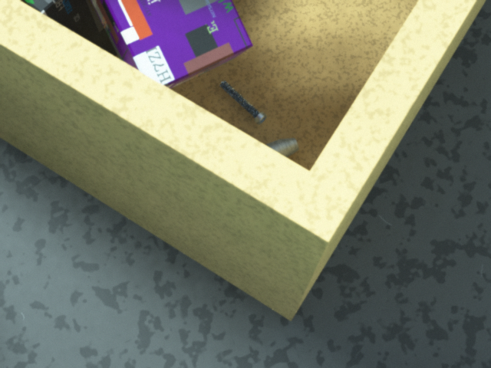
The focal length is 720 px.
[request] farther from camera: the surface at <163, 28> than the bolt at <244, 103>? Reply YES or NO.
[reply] NO
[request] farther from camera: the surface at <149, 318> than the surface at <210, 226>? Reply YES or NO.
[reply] YES
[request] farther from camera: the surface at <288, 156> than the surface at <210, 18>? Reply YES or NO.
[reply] YES
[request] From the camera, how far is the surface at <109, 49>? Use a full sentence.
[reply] From the lens, the surface at <109, 49> is about 13.9 inches away.
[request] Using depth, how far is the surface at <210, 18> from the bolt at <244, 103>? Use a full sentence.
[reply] The surface at <210, 18> and the bolt at <244, 103> are 3.7 inches apart.
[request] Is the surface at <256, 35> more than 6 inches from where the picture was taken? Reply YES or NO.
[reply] YES
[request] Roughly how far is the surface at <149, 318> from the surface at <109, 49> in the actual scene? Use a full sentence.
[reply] The estimated distance from the surface at <109, 49> to the surface at <149, 318> is 5.2 inches.
